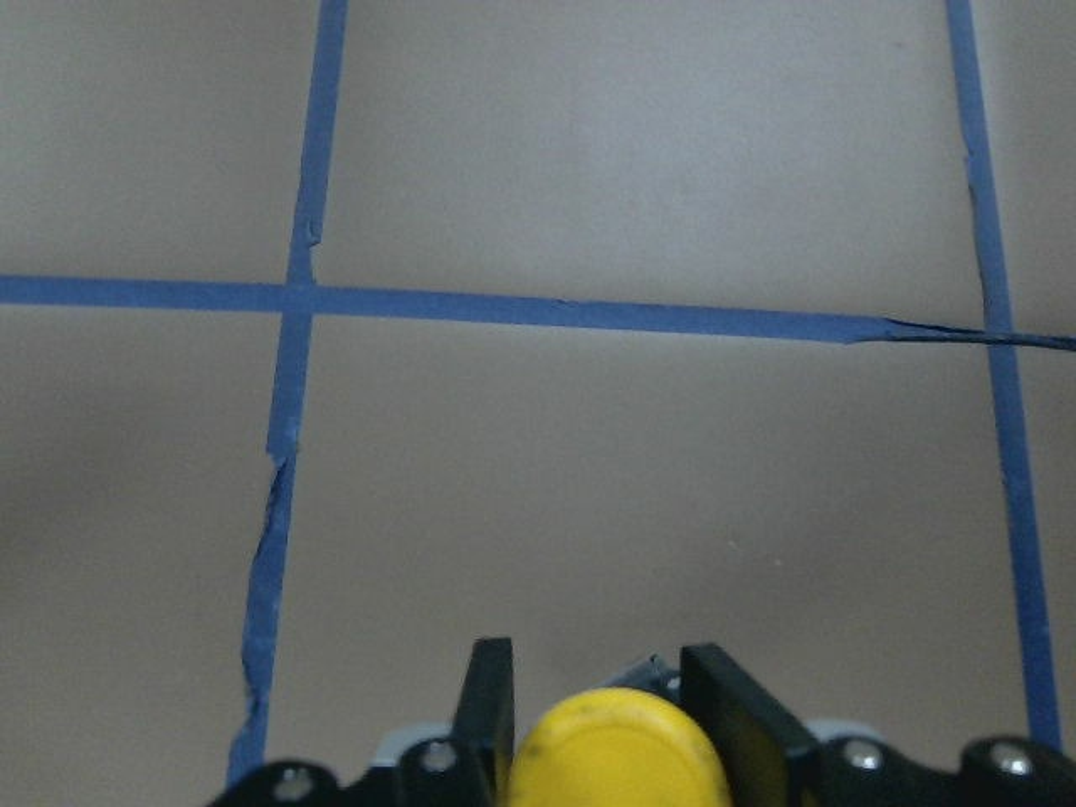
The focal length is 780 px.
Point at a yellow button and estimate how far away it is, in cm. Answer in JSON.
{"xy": [607, 747], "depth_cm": 12.9}
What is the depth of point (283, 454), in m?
0.245
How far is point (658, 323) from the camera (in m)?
0.262
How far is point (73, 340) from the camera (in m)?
0.250
